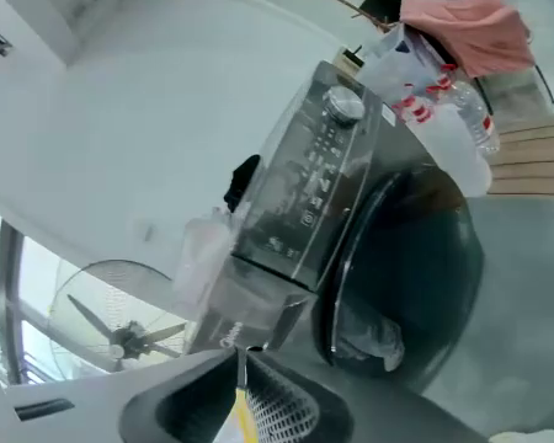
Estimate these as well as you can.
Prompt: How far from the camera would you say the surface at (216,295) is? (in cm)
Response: 21.8 centimeters

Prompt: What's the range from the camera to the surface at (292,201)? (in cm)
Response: 24.8 centimeters

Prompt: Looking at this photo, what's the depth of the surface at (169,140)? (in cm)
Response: 89.6 centimeters

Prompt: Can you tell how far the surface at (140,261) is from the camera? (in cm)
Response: 83.0 centimeters

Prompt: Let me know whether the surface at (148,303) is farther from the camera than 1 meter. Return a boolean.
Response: false

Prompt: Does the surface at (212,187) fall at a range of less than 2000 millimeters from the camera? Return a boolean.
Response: true

